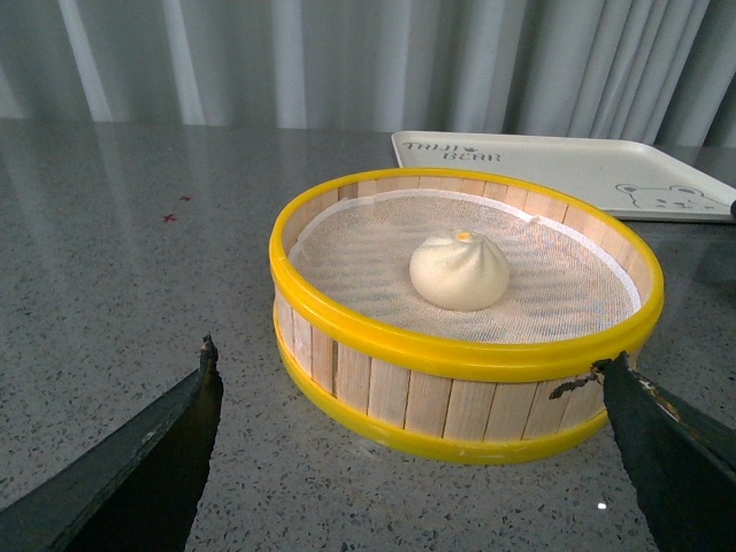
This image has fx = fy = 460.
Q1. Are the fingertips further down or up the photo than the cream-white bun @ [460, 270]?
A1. down

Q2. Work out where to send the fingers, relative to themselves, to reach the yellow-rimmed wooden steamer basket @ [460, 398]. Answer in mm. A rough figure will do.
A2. 29 mm to the right, 65 mm down, 61 mm forward

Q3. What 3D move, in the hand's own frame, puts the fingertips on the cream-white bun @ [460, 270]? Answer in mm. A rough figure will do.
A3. 42 mm to the right, 51 mm down, 145 mm forward

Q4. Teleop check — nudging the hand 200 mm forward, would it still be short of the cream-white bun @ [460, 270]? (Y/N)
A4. N

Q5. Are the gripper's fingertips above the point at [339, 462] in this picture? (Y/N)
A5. Y

